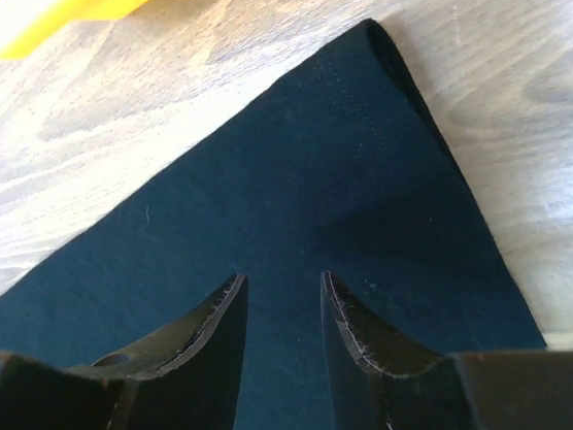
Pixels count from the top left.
Let me know the depth of the spot at pixel x=230, y=165. (in cm) Number only.
Answer: 18.6
Give me the range from the camera to the spot at pixel x=262, y=272. (in cm) Number only.
Answer: 19.6
Say the depth of the spot at pixel x=269, y=274. (in cm) Number only.
Answer: 19.5
What's farther from the viewpoint: the spot at pixel x=323, y=350 or the spot at pixel x=386, y=232?
Answer: spot at pixel x=323, y=350
Camera distance of the spot at pixel x=139, y=53, in cm? Number only.
Answer: 19.0
